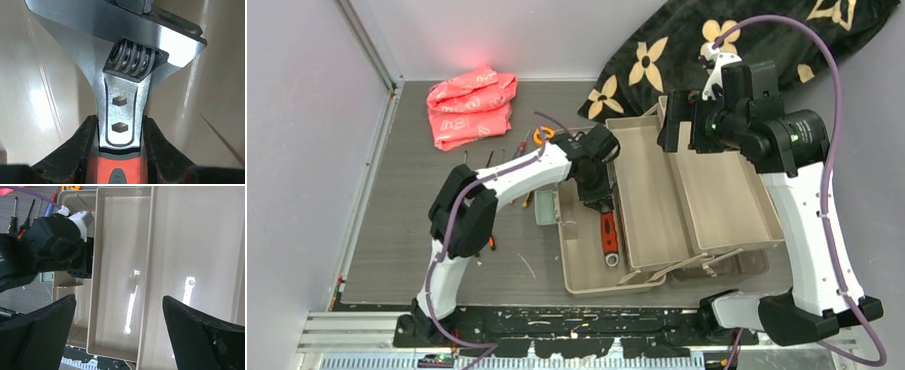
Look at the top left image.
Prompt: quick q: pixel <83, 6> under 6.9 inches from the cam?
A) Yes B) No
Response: A

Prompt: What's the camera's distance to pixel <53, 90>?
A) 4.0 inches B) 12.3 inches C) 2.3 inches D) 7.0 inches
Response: D

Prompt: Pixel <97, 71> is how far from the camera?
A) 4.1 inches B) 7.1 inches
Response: A

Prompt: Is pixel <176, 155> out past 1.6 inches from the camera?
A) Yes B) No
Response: A

